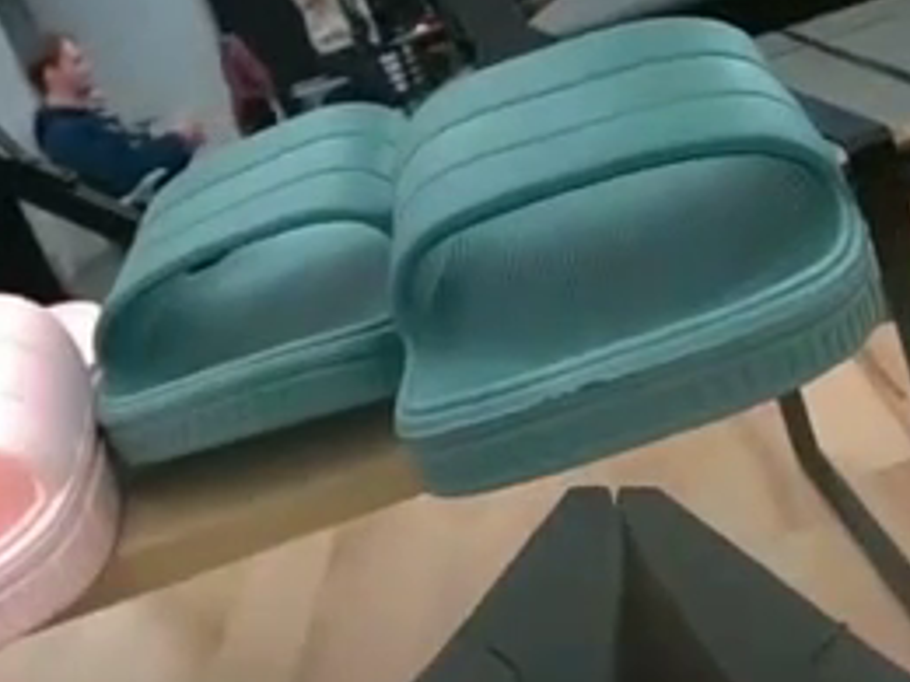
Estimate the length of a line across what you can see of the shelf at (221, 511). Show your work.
Actual size ≈ 2.8 cm
Opposite edges: (203, 455), (237, 558)
Apparent size = sqrt((237 - 203)^2 + (558 - 455)^2) = 108 px
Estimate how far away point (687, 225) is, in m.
0.227
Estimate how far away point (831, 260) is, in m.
0.219
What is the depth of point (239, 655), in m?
0.515
